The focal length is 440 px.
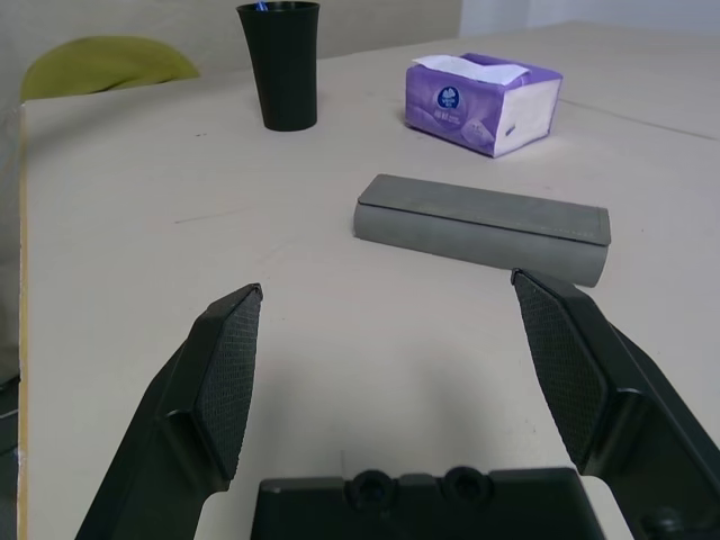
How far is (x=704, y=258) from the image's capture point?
28.7 centimetres

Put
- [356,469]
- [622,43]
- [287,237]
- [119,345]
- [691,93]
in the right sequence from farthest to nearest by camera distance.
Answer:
[622,43]
[691,93]
[287,237]
[119,345]
[356,469]

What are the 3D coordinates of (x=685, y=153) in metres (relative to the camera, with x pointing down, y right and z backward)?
(-0.115, 0.327, -0.430)

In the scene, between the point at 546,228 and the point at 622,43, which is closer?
the point at 546,228

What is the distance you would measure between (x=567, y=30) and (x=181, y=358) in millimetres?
1206

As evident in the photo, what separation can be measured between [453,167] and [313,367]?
26.6 cm

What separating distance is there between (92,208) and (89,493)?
26.4 centimetres

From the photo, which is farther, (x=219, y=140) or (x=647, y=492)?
(x=219, y=140)

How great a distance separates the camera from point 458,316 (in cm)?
24.7

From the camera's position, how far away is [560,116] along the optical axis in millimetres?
523

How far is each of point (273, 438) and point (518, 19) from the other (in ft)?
4.332

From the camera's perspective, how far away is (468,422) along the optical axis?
0.191 m

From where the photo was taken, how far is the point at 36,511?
16.4 centimetres

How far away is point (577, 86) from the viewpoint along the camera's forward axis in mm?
626

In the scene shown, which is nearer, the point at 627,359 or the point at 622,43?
the point at 627,359

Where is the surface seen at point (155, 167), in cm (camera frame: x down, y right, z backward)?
(-10.0, -19.4, -42.9)

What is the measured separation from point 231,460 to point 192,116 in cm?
54.2

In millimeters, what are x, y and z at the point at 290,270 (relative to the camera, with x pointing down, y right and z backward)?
(1, -41, -288)

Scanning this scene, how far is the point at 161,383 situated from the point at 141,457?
18 mm

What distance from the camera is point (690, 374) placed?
0.209m

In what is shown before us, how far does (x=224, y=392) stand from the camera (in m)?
0.096

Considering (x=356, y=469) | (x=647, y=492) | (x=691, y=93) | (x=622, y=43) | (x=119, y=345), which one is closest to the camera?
(x=647, y=492)

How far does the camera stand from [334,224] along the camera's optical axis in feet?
1.097
